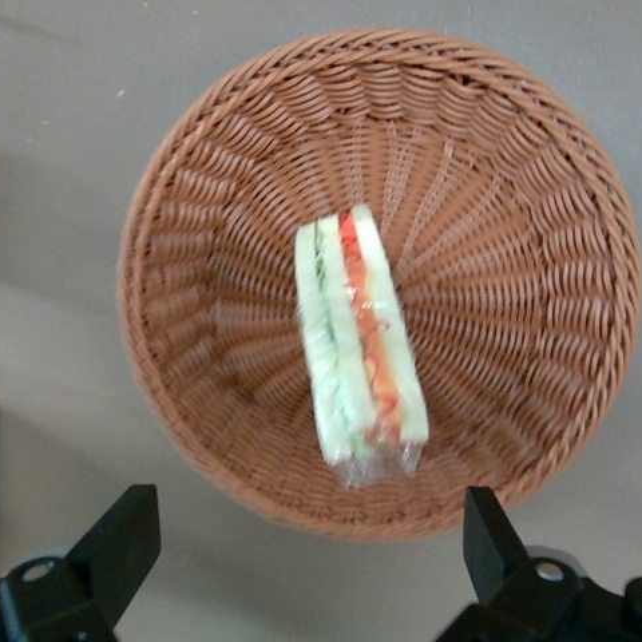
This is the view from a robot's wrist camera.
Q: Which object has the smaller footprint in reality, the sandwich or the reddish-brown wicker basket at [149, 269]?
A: sandwich
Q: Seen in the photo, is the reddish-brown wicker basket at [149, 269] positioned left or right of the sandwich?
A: left
